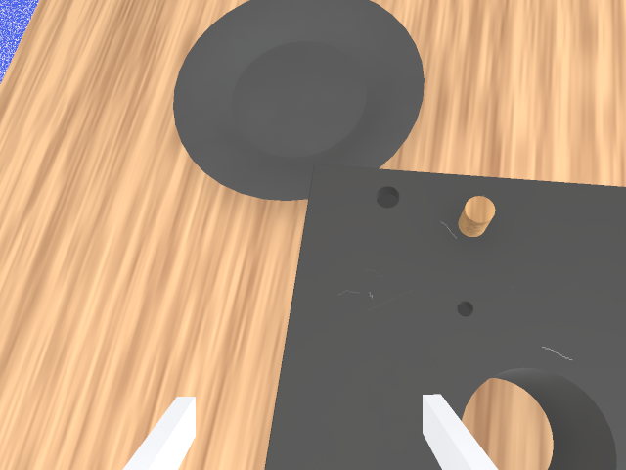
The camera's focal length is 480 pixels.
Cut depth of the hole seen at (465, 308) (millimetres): 7
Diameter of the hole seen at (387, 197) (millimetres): 10
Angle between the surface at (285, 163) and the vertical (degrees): 63
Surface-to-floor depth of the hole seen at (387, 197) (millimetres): 8
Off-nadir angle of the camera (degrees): 21
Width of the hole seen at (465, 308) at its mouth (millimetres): 6
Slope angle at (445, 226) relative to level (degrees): 0
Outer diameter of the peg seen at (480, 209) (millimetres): 11
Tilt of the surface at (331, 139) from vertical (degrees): 90
